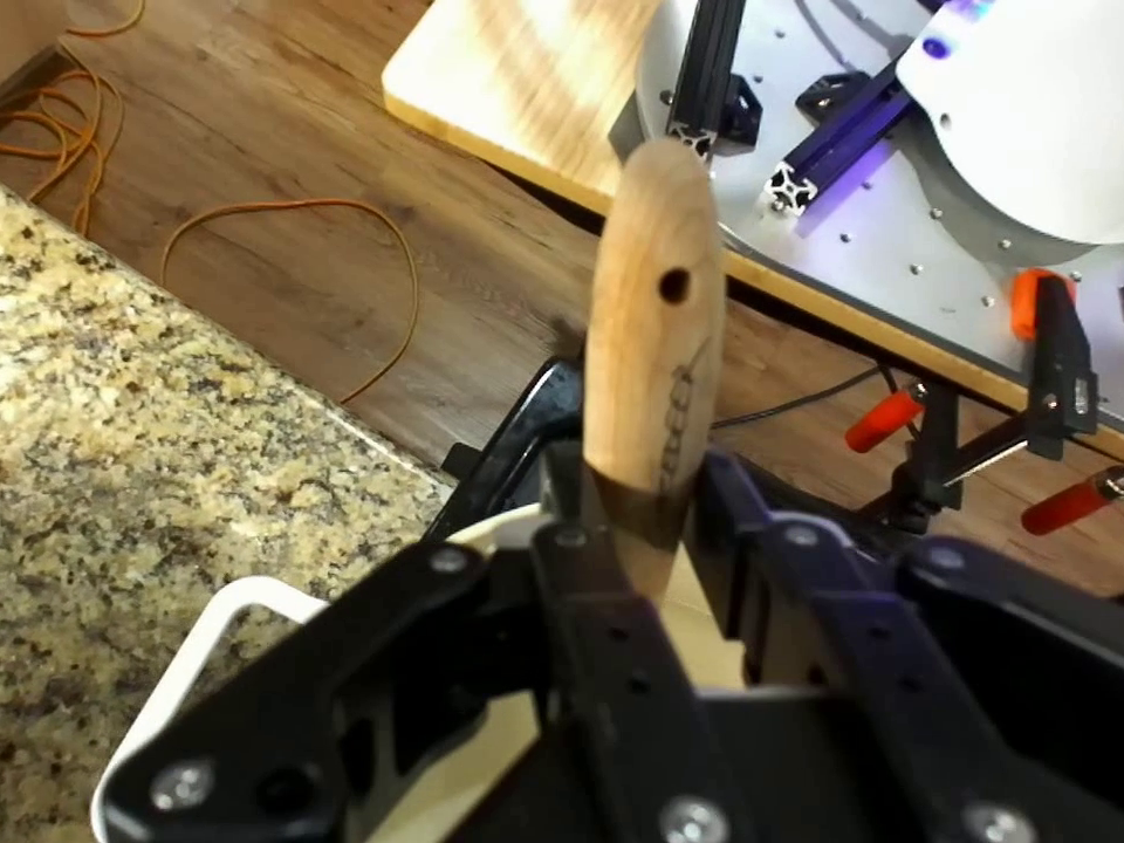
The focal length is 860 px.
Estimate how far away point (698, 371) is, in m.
0.145
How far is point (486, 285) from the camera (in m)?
1.480
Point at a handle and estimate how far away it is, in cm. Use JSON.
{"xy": [656, 282], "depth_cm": 13.8}
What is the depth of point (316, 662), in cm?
9.9
